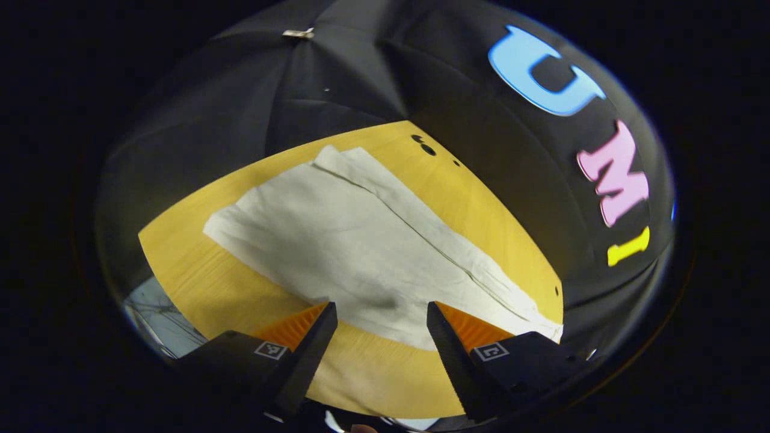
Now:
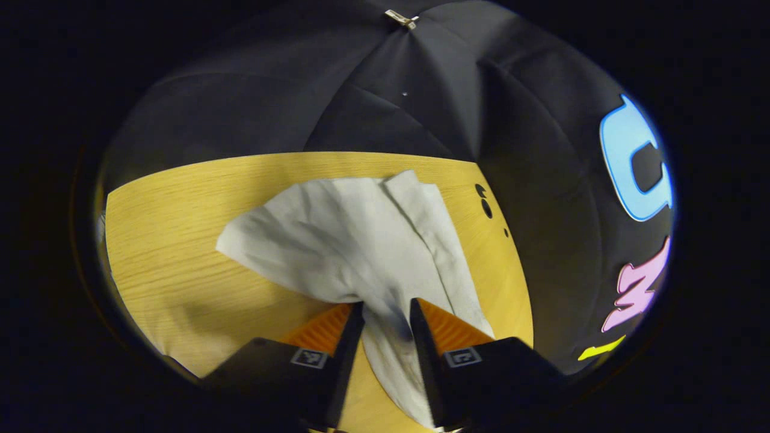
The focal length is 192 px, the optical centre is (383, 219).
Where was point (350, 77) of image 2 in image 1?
[278, 92]
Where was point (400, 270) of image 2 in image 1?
[367, 196]
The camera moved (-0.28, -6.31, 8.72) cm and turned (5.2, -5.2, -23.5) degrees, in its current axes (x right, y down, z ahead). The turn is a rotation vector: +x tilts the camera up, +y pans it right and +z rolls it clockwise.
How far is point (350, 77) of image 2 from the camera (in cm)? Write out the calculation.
In image 1: (278, 92)
Lens distortion: too large to triangulate
Estimated depth ≈ 34.2 cm
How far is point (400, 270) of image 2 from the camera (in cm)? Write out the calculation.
In image 1: (367, 196)
Lens distortion: too large to triangulate
Estimated depth ≈ 16.0 cm
